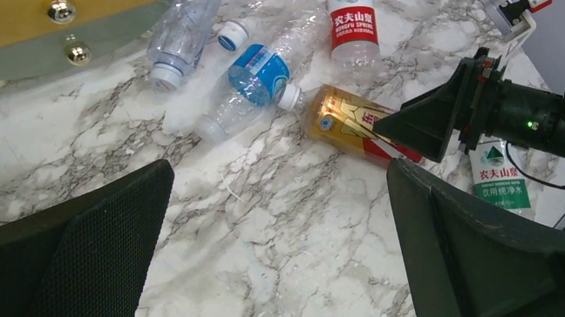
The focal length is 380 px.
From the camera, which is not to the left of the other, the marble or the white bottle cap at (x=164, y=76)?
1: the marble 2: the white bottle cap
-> 1
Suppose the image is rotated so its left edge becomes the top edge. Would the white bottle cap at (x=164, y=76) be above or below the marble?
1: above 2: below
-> 1
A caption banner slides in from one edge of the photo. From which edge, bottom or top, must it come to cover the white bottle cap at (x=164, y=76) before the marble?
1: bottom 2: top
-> 2
